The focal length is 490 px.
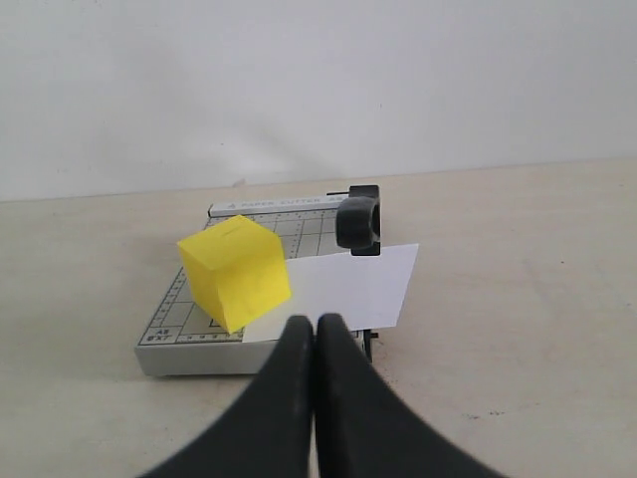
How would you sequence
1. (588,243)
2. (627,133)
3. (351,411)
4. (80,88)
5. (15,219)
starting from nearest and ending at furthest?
(351,411), (588,243), (627,133), (80,88), (15,219)

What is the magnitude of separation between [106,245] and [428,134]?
0.439 meters

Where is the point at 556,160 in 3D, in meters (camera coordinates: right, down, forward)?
(0.316, -0.076, 0.651)

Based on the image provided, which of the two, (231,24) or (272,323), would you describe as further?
(231,24)

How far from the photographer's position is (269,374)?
3.45 inches

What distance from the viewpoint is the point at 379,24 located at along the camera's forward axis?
58.7 centimetres

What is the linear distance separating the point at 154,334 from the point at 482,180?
17.63 inches

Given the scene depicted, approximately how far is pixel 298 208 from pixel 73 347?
258mm

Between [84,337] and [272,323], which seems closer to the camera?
[272,323]

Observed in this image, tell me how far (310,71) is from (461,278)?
1.069 feet

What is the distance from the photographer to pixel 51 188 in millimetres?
770

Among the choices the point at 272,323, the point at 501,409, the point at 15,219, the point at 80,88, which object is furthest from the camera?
the point at 15,219

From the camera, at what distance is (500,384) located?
0.355 meters

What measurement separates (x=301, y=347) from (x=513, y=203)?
21.16 inches

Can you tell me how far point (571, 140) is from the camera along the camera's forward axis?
63.5cm

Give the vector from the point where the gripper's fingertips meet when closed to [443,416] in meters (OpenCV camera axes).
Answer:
(0.087, 0.104, 0.218)

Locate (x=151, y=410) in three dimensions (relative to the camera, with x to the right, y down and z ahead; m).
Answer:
(-0.126, 0.147, 0.377)

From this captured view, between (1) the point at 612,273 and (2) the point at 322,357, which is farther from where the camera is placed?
(1) the point at 612,273

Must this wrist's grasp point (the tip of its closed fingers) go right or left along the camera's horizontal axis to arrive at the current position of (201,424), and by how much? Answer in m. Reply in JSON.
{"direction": "left", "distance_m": 0.083}

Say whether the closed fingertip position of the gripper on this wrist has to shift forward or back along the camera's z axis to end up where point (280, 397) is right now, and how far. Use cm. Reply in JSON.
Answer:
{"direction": "back", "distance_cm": 4.0}

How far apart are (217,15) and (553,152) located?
46.3cm

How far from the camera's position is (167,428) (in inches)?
14.18

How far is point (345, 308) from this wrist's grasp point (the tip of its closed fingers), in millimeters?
274

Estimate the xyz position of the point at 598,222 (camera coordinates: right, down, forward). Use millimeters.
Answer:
(296, 4, 520)

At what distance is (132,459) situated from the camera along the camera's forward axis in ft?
1.120

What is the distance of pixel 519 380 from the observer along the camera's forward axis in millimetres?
356

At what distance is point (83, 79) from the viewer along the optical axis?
66.9 cm
